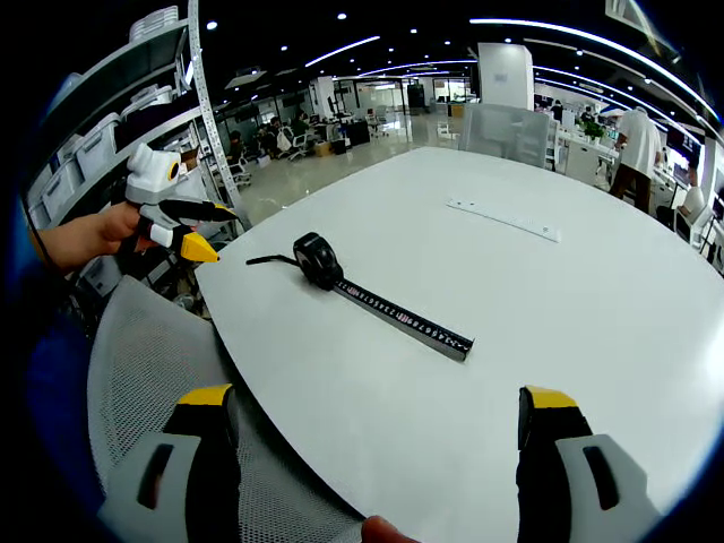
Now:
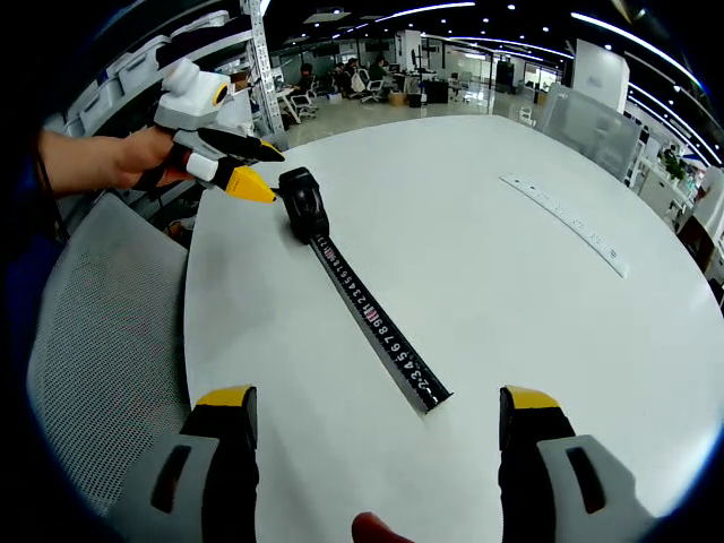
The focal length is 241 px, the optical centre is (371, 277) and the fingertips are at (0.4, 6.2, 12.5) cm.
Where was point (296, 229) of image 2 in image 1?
[319, 280]
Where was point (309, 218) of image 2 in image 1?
[329, 270]
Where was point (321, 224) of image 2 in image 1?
[337, 272]
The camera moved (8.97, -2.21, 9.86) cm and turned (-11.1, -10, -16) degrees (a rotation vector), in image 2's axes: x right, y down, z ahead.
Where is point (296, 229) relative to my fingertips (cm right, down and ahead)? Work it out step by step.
Match in image 1: (319, 280)
Lens distortion: small
Without the rotation = (319, 280) rotated by (11.1, 10, 16) degrees = (369, 225)
Disparity in x = 369 − 296 = 73 px
Pixels from centre = 369 − 371 = -2 px
Depth = (focal length × move right − pixels from centre × move ahead) / disparity = (241 × 8.97 − (-2) × 9.86) / 73 = (2161.77 − (-19.72)) / 73 = 2181.49 / 73 = 29.9 cm
Right of the camera ≈ -9.8 cm
Down from the camera ≈ -6.3 cm
Offset = (right, down, depth) − fingertips = (-9.8, -6.3, 29.9) − (0.4, 6.2, 12.5) = (-10.2, -12.5, 17.4) cm
Between the fingers? no
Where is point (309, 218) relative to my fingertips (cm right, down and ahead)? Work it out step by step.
Match in image 1: (329, 270)
Lens distortion: small
Without the rotation = (329, 270) rotated by (11.1, 10, 16) degrees = (381, 218)
Disparity in x = 381 − 309 = 72 px
Pixels from centre = 381 − 371 = 10 px
Depth = (focal length × move right − pixels from centre × move ahead) / disparity = (241 × 8.97 − 10 × 9.86) / 72 = (2161.77 − 98.6) / 72 = 2063.17 / 72 = 28.7 cm
Right of the camera ≈ -7.7 cm
Down from the camera ≈ -7.3 cm
Offset = (right, down, depth) − fingertips = (-7.7, -7.3, 28.7) − (0.4, 6.2, 12.5) = (-8.1, -13.5, 16.2) cm
Between the fingers? no
